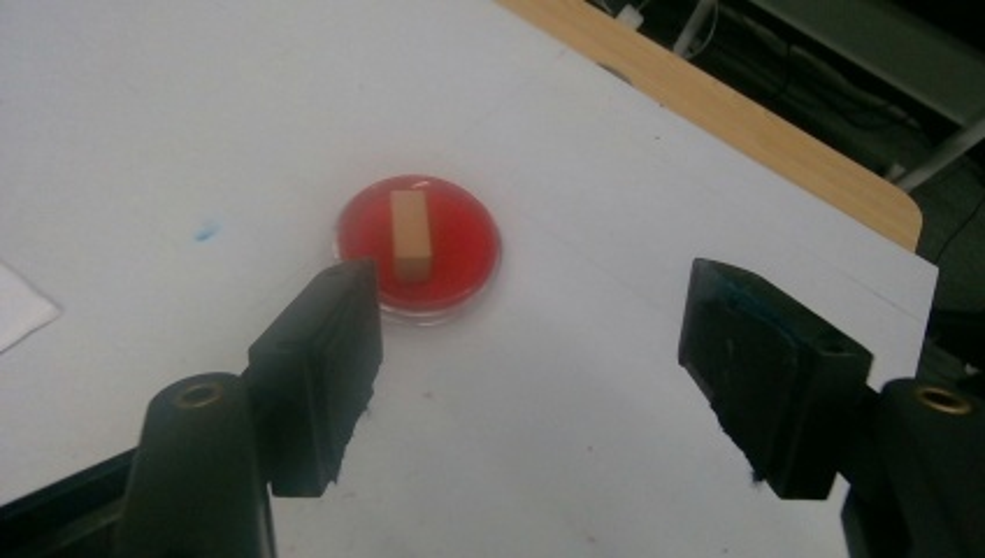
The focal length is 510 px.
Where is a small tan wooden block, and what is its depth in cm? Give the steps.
Pixel: (407, 201)
Opposite edges: (409, 191), (413, 281)
Apparent size = sqrt((413 - 409)^2 + (281 - 191)^2) = 90 px
Physical size ≈ 4.0 cm
Depth = focal length * physical size / apparent size = 510 * 4.0 / 90 = 22.7 cm
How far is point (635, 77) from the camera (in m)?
0.394
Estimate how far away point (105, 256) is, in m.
0.222
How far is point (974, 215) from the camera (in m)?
1.560
